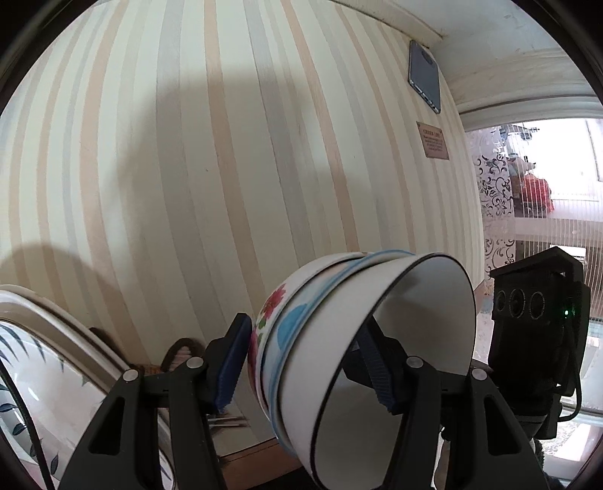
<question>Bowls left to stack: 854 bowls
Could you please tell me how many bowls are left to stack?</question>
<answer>854 bowls</answer>
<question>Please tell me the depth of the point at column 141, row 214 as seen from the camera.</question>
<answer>It's 10.4cm away.</answer>
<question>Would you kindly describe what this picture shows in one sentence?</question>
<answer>A black gripper is holding a stack of bowls over a striped surface, with more dishes at the left and a phone near the far edge.</answer>
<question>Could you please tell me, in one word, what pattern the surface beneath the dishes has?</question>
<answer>Striped</answer>
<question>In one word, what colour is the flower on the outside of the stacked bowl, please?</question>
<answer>Red</answer>
